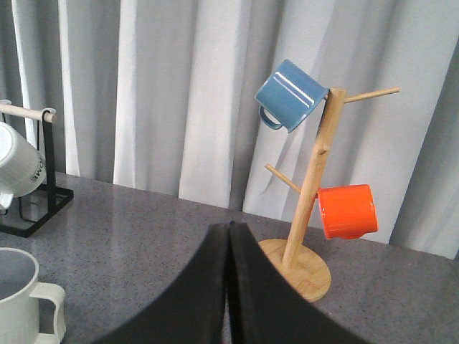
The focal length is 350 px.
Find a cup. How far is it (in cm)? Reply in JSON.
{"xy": [290, 93], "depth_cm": 42.9}
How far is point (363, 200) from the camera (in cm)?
47.1
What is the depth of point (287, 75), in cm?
43.1
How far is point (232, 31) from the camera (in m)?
0.55
